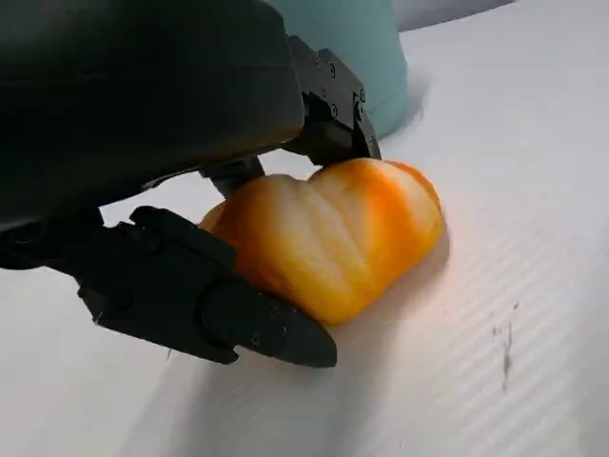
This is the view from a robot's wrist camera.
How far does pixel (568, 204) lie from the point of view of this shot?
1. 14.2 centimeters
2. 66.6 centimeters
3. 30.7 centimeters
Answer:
1.
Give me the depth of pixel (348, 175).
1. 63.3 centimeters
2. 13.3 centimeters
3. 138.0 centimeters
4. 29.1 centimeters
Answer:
2.
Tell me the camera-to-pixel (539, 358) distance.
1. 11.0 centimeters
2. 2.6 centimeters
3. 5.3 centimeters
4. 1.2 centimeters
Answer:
1.
